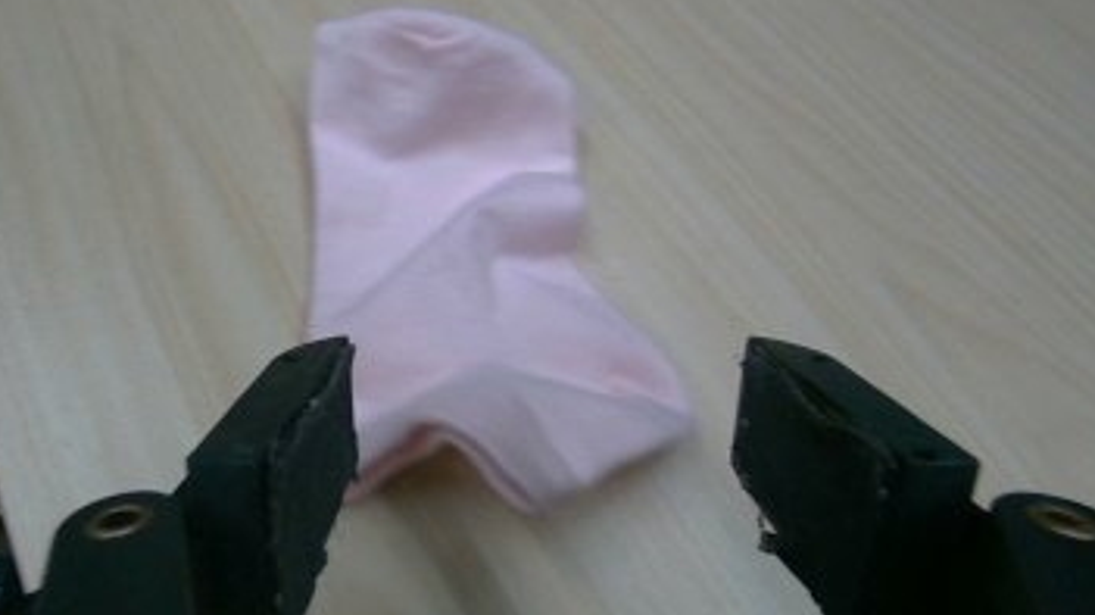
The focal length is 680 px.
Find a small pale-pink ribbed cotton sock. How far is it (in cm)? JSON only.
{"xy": [510, 369], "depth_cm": 17.5}
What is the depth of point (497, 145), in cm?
21.7
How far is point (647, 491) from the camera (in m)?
0.170
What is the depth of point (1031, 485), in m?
0.184
